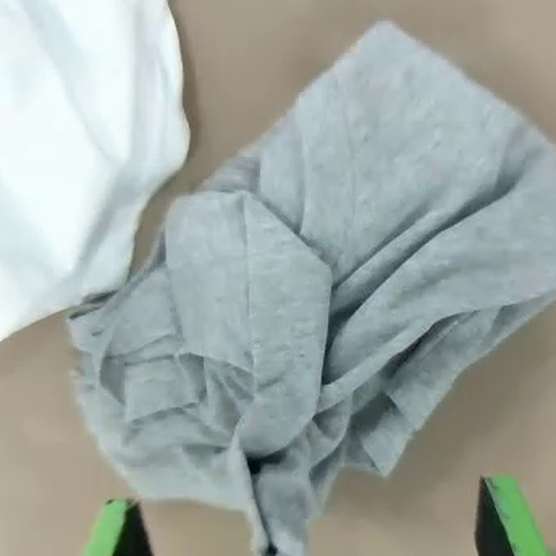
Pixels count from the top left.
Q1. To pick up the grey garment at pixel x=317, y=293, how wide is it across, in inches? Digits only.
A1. 5

